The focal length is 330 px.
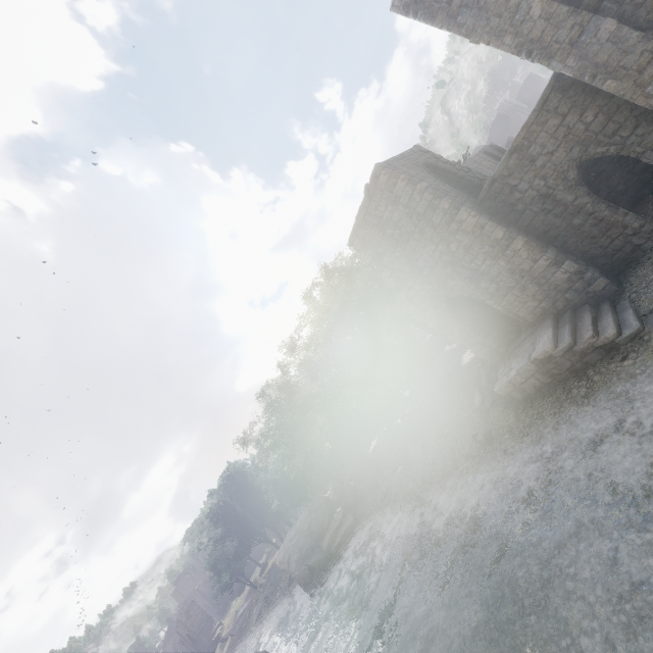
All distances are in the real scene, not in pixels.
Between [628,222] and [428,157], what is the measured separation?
9.33m

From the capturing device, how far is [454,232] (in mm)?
14258

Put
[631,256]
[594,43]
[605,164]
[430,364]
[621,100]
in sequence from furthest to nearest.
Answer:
[430,364] → [605,164] → [631,256] → [621,100] → [594,43]

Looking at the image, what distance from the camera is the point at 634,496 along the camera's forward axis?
8.55 metres

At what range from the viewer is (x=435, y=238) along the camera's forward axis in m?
14.8

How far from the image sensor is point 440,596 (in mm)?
13211

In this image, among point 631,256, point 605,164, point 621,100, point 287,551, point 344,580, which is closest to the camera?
point 621,100

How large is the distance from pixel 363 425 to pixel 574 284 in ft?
128

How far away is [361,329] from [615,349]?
1387 centimetres

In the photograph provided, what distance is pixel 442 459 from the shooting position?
1842 centimetres

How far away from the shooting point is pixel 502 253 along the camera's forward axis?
1375 cm

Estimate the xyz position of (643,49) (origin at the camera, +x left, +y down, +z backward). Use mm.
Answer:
(-8756, -7656, -9023)

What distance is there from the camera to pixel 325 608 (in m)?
23.4

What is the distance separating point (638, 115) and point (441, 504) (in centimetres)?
1739

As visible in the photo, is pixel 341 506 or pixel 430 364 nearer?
pixel 341 506

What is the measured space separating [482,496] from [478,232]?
1126 centimetres

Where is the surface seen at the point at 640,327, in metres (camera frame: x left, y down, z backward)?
(-10.23, 0.02, -10.65)

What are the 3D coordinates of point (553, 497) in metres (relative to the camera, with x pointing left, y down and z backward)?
(-7.48, 5.63, -10.76)

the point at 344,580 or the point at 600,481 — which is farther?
the point at 344,580

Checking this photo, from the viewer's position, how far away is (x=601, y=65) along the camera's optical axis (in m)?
9.56

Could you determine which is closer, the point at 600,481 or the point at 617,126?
the point at 600,481

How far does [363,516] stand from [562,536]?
59.0 ft

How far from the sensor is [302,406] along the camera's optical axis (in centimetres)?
2656
